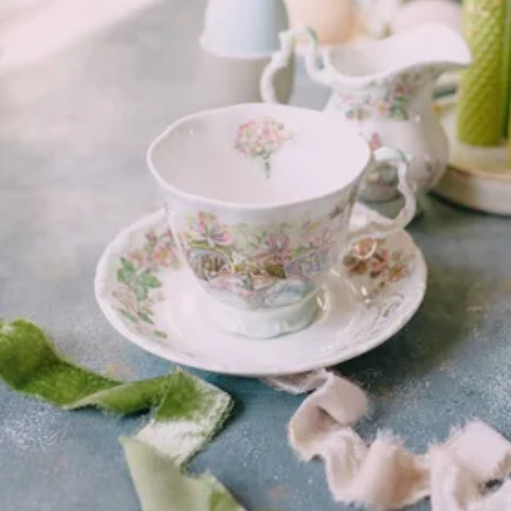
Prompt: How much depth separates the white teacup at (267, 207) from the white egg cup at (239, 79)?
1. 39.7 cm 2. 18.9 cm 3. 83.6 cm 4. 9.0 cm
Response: 2

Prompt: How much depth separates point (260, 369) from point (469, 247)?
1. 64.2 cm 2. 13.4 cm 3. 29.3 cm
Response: 2

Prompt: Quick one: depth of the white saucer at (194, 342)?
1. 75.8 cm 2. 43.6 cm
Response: 1

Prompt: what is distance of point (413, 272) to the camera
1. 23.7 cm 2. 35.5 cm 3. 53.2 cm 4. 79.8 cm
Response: 4

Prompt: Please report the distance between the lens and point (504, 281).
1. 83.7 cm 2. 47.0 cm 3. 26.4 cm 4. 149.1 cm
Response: 1

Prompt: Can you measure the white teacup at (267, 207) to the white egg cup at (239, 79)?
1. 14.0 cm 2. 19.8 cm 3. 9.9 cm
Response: 2

